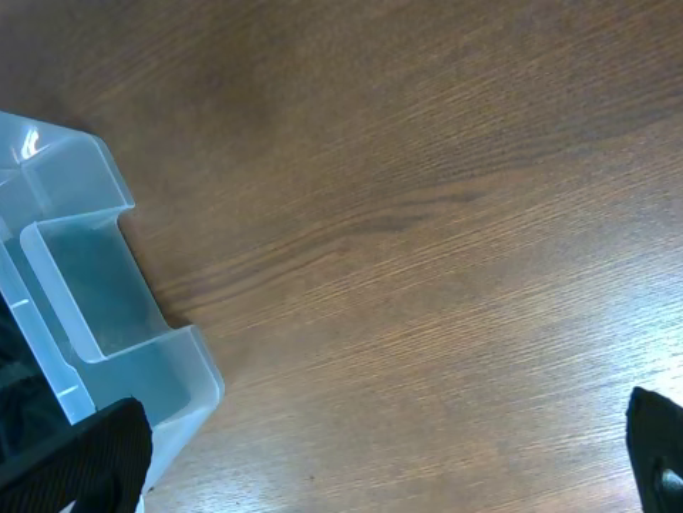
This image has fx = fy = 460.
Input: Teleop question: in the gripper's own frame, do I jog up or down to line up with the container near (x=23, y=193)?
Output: down
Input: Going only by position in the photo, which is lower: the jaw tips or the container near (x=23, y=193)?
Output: the jaw tips
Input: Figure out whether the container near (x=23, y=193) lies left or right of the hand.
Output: left
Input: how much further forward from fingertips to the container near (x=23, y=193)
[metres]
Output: 0.285
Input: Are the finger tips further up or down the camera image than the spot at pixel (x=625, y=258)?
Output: down
